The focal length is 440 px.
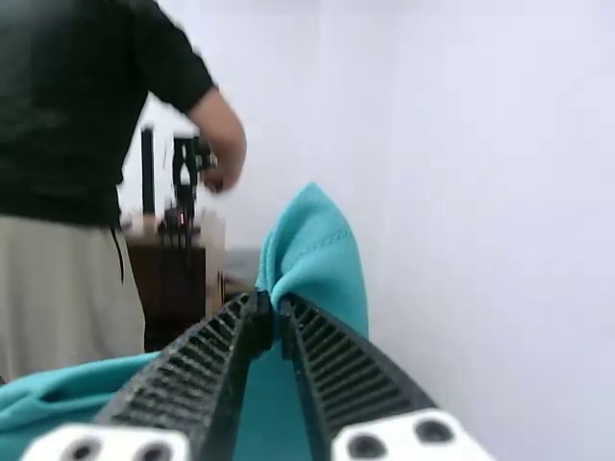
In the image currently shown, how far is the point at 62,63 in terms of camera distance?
62.9 centimetres

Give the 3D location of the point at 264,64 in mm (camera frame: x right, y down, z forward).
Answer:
(-127, -542, 1493)

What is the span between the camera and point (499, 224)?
78.4 cm

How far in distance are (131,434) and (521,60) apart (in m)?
0.833

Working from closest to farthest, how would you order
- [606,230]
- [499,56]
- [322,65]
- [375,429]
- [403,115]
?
[375,429] → [606,230] → [499,56] → [403,115] → [322,65]

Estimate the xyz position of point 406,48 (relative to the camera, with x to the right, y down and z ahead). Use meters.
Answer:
(0.252, -0.421, 1.053)

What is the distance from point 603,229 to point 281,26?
1.214 meters

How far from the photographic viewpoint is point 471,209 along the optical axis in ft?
2.803

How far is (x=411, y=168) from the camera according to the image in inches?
41.07

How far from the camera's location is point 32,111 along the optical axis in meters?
0.630

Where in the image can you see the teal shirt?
[313,255]

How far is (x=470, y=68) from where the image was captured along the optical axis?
85.2cm

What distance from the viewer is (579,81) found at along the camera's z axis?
0.636 meters

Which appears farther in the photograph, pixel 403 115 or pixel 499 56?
pixel 403 115

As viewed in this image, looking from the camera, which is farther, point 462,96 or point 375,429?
point 462,96

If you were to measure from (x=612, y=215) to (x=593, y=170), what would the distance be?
70mm

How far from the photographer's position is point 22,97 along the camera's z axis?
62.6 cm

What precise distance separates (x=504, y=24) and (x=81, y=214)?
0.786m
